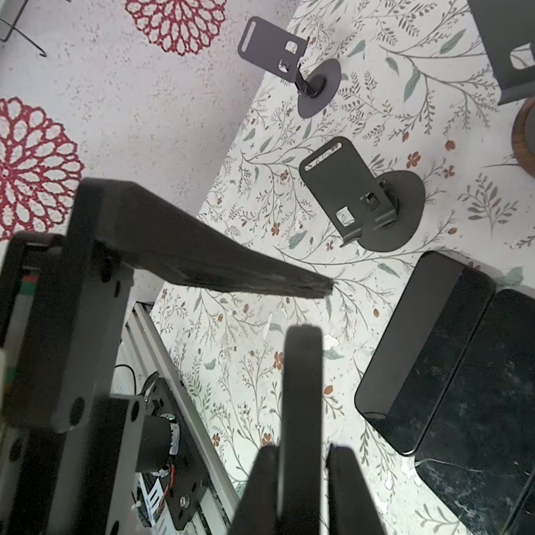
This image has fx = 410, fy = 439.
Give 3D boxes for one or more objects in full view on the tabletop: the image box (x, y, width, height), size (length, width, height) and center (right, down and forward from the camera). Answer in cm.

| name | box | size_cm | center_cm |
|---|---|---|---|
| gray phone stand | [300, 136, 126, 116] | [8.0, 6.1, 9.6] | [8.7, -6.5, 36.5] |

